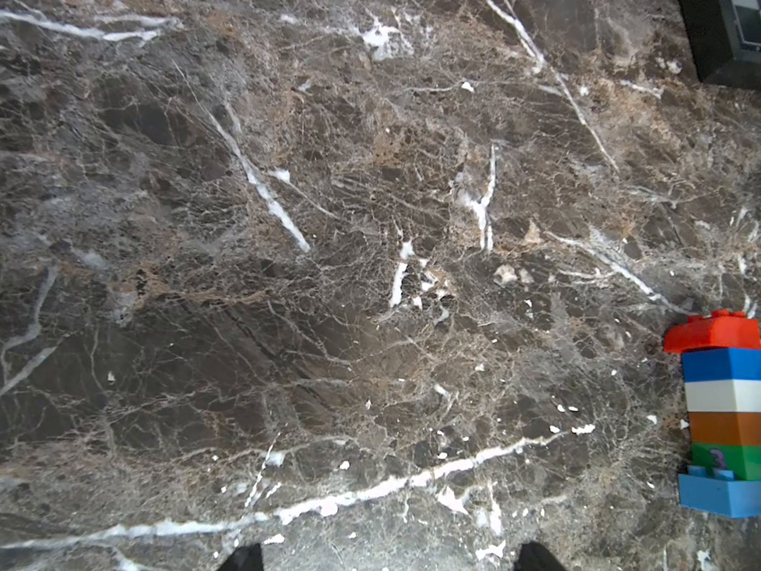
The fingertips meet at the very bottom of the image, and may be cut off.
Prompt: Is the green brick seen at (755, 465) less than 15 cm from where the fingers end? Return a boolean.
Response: False

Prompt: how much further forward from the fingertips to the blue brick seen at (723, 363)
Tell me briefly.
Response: It's 16.0 cm.

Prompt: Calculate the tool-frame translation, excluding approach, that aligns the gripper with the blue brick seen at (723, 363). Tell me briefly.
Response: Move 22.0 cm to the right and 4.4 cm down.

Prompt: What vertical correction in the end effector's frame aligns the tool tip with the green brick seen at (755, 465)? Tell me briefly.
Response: Go 9.0 cm down.

